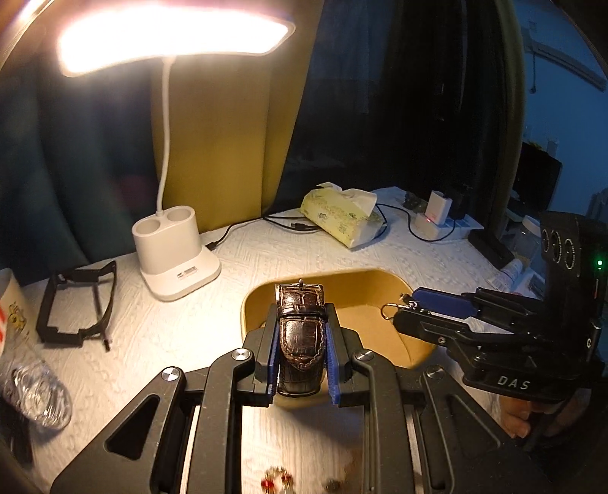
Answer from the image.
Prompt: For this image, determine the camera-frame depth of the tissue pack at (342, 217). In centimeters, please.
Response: about 34.9 cm

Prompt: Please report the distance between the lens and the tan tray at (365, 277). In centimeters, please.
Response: about 24.2 cm

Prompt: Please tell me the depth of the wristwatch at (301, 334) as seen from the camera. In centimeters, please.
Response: about 9.8 cm

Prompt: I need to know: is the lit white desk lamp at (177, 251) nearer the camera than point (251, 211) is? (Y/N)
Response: Y

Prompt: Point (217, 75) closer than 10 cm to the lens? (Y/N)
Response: N

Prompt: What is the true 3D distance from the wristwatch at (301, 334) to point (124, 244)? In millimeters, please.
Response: about 339 mm

